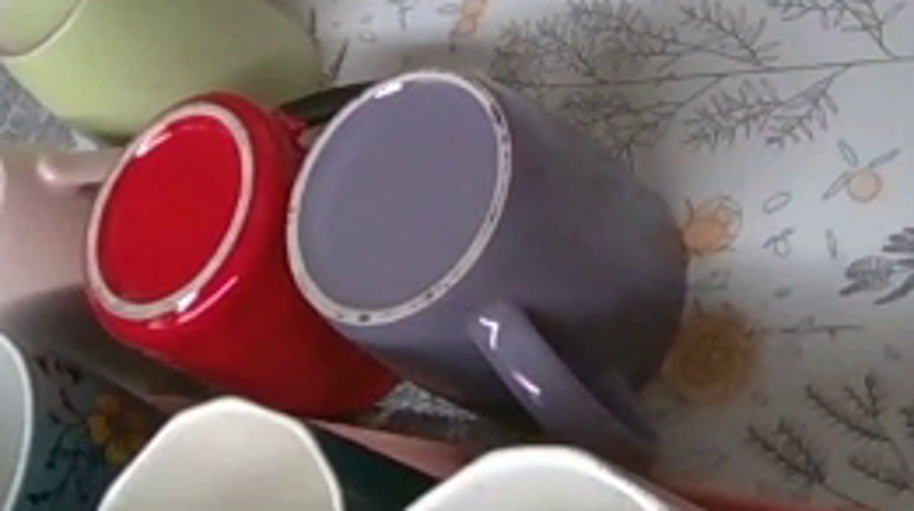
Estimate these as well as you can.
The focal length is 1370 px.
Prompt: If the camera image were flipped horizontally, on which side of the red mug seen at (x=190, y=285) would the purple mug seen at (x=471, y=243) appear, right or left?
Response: left

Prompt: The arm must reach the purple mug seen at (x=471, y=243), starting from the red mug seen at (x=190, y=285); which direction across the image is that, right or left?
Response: right

